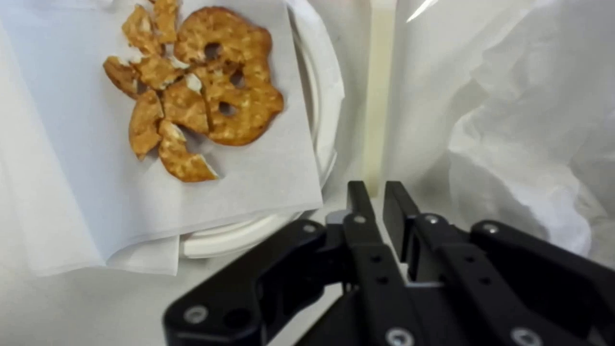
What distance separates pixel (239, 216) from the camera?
0.180 m.
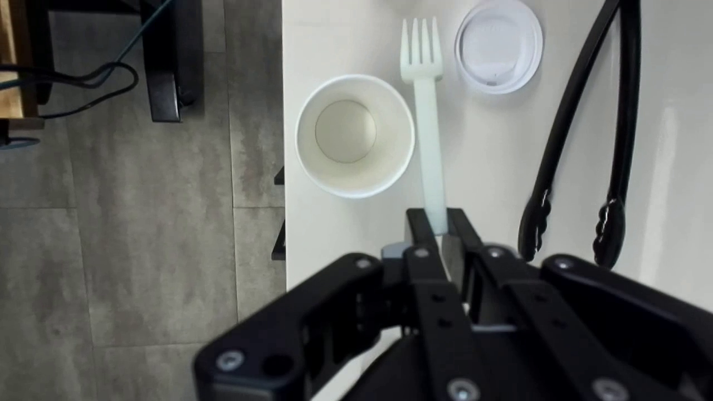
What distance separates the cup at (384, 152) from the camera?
0.353 m.
